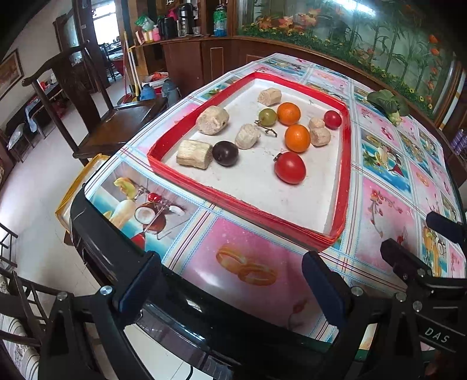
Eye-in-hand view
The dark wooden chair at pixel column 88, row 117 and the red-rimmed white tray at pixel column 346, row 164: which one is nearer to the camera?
red-rimmed white tray
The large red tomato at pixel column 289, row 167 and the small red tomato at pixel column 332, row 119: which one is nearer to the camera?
large red tomato
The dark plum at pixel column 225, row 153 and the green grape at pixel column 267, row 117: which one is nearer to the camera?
dark plum
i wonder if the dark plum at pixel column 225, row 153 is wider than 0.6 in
yes
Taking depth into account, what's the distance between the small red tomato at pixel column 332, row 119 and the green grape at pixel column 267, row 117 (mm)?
112
